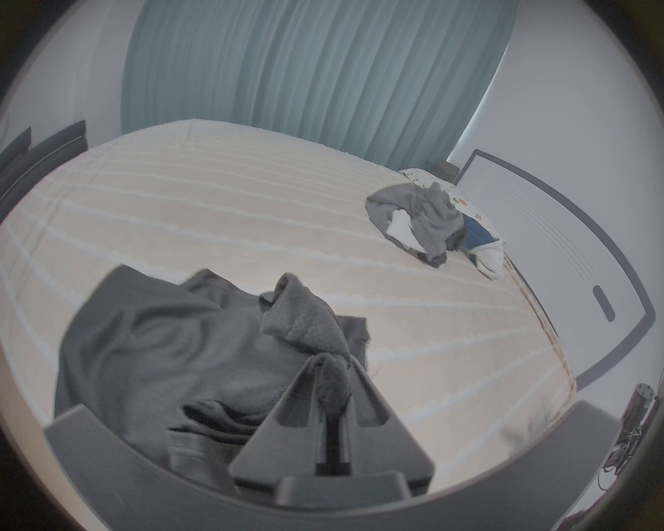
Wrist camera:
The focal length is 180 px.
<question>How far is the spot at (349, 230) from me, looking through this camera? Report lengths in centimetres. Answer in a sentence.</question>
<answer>The spot at (349, 230) lies at roughly 35.5 centimetres from the camera.</answer>
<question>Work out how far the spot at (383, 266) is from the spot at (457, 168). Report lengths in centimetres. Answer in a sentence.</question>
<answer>The actual distance between the spot at (383, 266) and the spot at (457, 168) is close to 148.6 centimetres.</answer>
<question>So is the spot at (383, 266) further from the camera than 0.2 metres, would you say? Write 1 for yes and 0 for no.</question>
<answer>1</answer>
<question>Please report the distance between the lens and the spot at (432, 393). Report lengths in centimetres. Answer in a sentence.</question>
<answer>Looking through the camera, the spot at (432, 393) is about 17.2 centimetres away.</answer>
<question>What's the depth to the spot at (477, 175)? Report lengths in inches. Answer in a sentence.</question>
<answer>Seen from the camera, the spot at (477, 175) lies at a depth of 36.4 inches.</answer>
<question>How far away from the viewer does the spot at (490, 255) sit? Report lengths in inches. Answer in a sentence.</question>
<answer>The camera is separated from the spot at (490, 255) by 17.0 inches.</answer>
